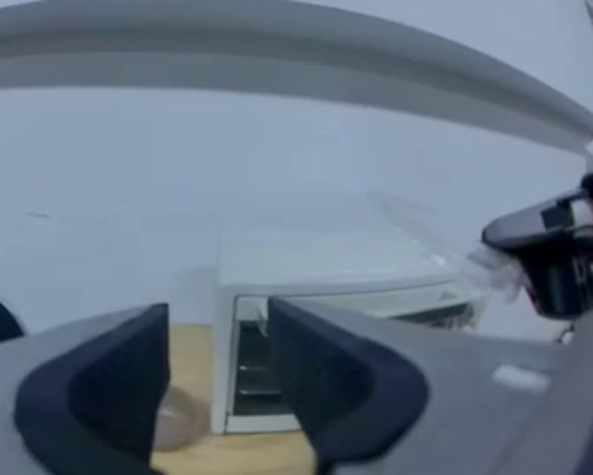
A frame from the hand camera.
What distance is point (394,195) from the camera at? 32.2 in from the camera.
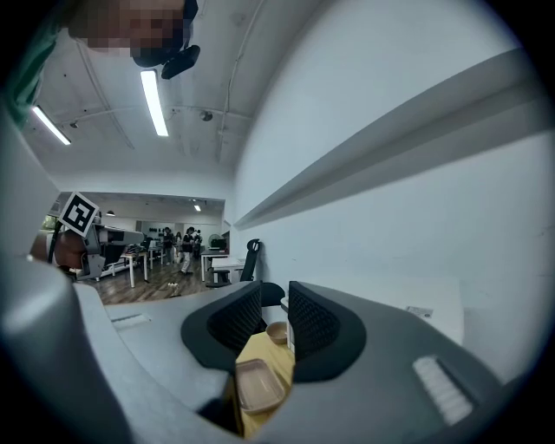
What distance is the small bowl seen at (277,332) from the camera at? 18.8 in from the camera.
